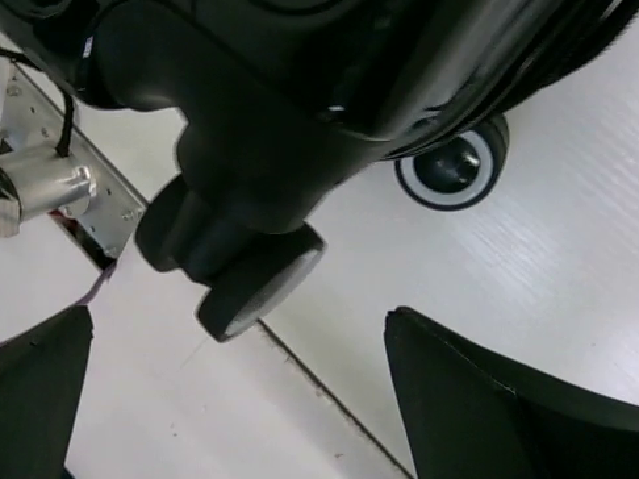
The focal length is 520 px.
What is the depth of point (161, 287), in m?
0.527
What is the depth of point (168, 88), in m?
0.136
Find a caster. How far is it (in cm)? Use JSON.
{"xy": [450, 178], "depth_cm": 28.2}
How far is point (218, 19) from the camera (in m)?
0.117
